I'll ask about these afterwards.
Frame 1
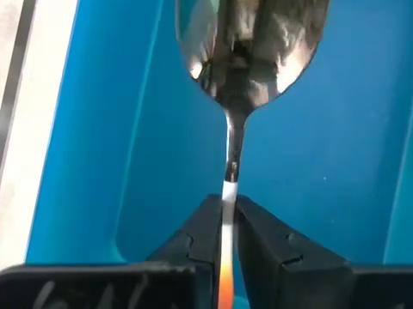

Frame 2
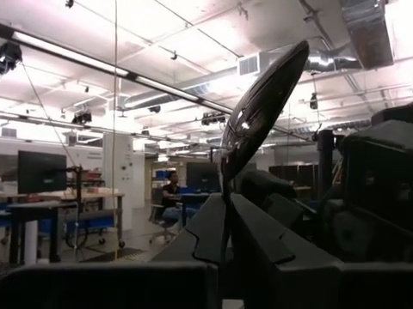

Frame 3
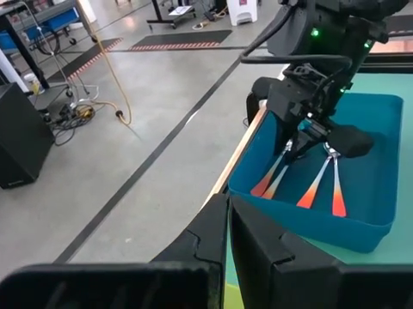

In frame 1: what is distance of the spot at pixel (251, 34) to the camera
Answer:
Around 8.4 centimeters.
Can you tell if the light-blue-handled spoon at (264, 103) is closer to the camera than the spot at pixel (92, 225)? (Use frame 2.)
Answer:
Yep.
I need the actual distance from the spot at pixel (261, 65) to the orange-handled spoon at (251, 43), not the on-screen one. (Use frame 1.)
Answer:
Around 0.7 centimeters.
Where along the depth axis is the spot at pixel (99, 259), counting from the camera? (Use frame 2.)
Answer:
Around 397.8 centimeters.
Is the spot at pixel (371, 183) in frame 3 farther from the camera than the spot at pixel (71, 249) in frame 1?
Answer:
Yep.
